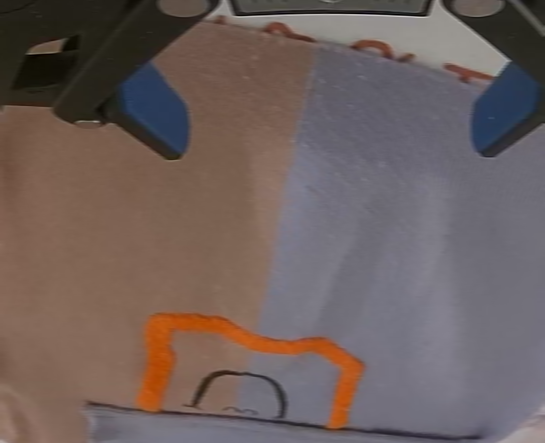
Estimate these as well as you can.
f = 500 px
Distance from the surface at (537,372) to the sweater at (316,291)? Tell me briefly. About 6.2 inches, straight-line.
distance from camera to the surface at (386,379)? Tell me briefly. It's roughly 11.5 inches from the lens.
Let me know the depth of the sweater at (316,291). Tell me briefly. I'd estimate 10.0 inches.
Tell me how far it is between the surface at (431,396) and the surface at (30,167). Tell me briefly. That's roughly 10.7 inches.
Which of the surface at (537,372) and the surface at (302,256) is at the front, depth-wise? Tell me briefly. The surface at (302,256) sits closer.
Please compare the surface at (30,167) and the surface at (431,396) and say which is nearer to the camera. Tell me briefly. The closer one is the surface at (30,167).
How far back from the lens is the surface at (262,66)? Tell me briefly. The surface at (262,66) sits about 7.6 inches away.
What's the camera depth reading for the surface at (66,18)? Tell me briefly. Approximately 2.6 inches.
